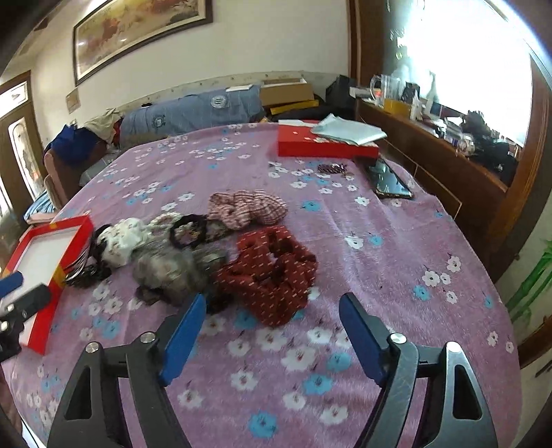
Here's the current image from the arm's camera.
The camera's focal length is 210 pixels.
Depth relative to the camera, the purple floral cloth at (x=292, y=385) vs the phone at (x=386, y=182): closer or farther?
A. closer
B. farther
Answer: A
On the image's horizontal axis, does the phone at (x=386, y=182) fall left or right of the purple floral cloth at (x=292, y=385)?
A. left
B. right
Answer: B
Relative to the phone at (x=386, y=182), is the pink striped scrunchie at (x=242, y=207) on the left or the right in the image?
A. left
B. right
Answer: A
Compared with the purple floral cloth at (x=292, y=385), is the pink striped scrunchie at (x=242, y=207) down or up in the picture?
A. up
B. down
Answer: A
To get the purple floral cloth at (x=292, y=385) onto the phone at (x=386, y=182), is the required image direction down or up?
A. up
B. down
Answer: A
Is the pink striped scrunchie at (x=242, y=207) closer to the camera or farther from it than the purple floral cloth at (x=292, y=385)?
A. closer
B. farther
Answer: B
